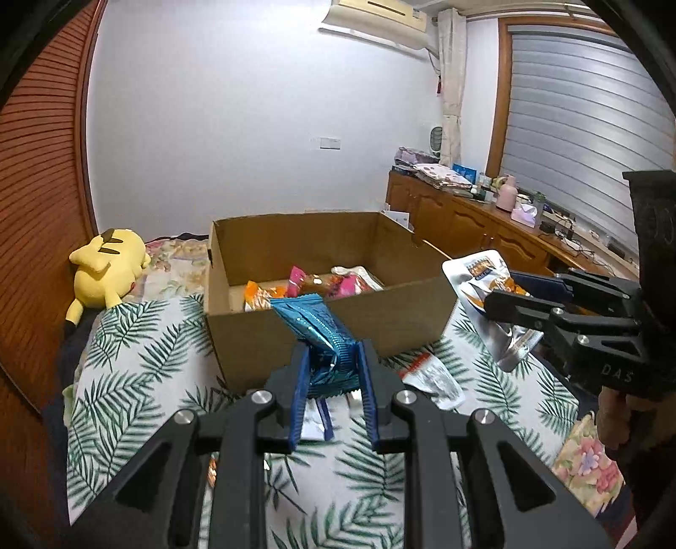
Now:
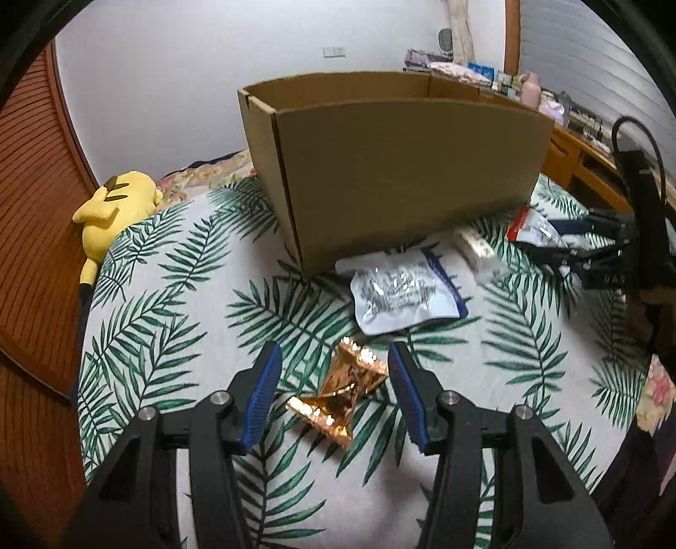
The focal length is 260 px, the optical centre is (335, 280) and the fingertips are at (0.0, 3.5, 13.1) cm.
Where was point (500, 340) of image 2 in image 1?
[352, 460]
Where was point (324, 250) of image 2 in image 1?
[243, 380]
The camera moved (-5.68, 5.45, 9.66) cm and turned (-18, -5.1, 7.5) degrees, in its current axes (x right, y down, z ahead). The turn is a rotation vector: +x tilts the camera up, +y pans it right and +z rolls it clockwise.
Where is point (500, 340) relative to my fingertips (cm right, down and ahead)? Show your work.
In image 1: (352, 460)
Lens distortion: too large to triangulate
Depth by eye ≈ 14.5 cm
Right of the camera ≈ 11.0 cm
Down from the camera ≈ 4.0 cm
From the fingertips = (right, down, depth) − fingertips = (11.0, 4.0, 14.5) − (0.0, 3.5, 13.1) = (11.0, 0.5, 1.4) cm
Between the fingers? no
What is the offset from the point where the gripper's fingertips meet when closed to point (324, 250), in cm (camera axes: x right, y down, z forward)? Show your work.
In image 1: (243, 380)
Lens distortion: too large to triangulate
Depth by eye ≈ 17.3 cm
Right of the camera = (x − centre x) × depth / focal length = (324 − 335) × 17.3 / 260 = -0.7 cm
Down from the camera = (y − centre y) × depth / focal length = (250 − 280) × 17.3 / 260 = -2.0 cm
From the fingertips = (right, down, depth) − fingertips = (-0.7, -2.0, 17.3) − (0.0, 3.5, 13.1) = (-0.7, -5.5, 4.2) cm
Between the fingers? no
